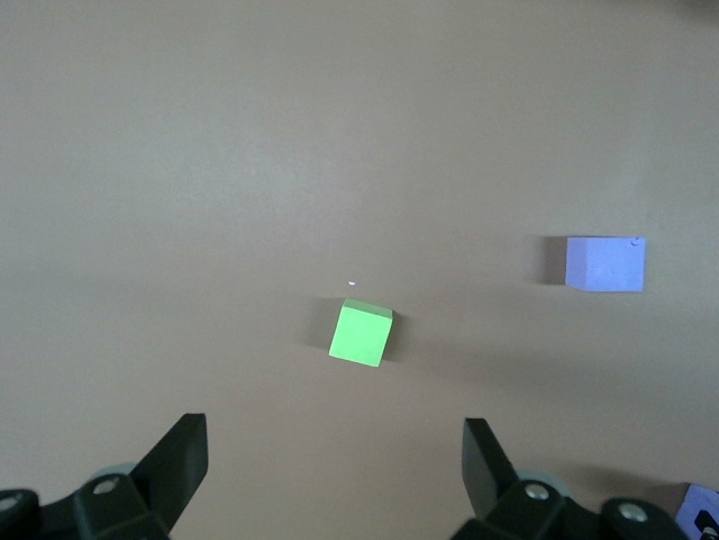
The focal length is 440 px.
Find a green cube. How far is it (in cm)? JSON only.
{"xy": [365, 323], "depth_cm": 49.9}
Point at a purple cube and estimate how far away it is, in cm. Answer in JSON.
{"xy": [602, 264], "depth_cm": 47.7}
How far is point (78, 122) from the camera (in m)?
0.556
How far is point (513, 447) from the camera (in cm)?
56.5
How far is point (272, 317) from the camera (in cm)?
56.7
